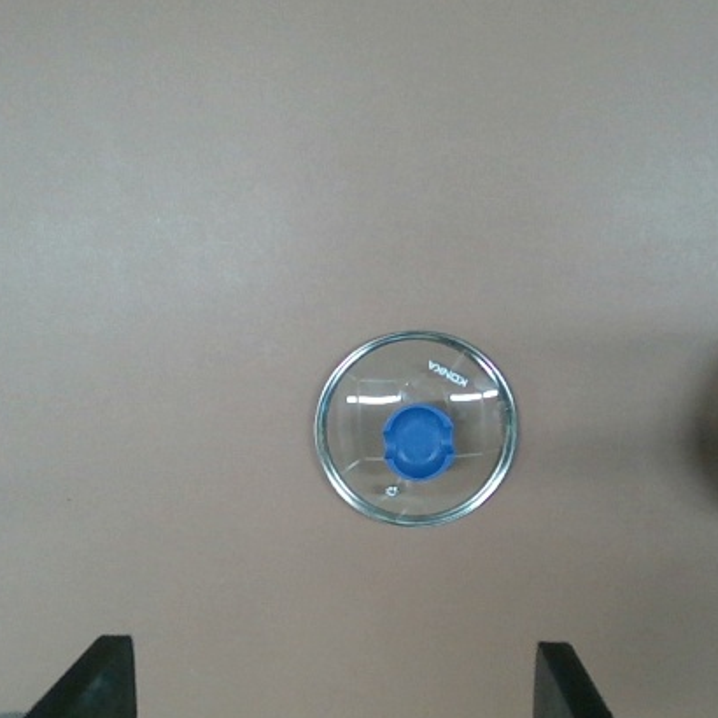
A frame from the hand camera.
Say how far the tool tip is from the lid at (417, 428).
36.6 centimeters.

